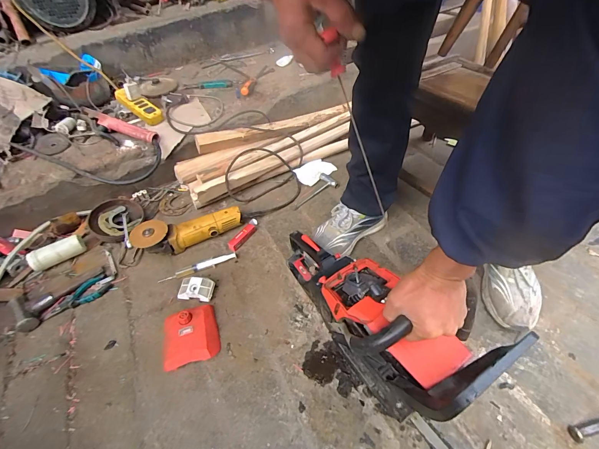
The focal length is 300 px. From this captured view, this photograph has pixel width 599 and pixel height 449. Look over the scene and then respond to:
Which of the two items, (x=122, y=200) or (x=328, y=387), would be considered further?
(x=122, y=200)

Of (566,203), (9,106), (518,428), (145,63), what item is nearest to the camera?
(566,203)

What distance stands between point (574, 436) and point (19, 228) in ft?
4.549

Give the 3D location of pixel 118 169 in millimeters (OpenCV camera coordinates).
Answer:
(-572, -174, 954)

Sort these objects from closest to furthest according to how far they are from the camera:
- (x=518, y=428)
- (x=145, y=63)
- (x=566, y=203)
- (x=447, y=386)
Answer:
1. (x=566, y=203)
2. (x=447, y=386)
3. (x=518, y=428)
4. (x=145, y=63)

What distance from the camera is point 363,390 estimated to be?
0.577 m

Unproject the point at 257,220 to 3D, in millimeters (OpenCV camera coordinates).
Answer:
(-126, -13, 897)

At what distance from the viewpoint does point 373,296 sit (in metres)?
0.506

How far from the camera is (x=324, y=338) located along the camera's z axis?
25.56 inches

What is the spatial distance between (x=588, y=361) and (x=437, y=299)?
465 millimetres

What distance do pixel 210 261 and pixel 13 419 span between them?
48.1cm

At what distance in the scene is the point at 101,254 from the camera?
34.29 inches

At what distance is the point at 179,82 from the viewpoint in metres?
1.220

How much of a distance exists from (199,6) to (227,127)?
0.786 m

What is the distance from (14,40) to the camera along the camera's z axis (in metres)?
1.168

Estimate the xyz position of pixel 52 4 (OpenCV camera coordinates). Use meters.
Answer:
(-0.910, -0.813, 1.117)

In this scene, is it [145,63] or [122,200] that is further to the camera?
[145,63]

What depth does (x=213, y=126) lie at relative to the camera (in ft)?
3.332

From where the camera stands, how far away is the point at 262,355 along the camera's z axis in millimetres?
630

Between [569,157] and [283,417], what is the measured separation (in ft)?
1.873

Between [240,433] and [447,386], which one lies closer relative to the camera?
[447,386]

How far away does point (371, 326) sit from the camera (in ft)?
1.518

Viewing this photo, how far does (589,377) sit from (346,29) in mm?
745
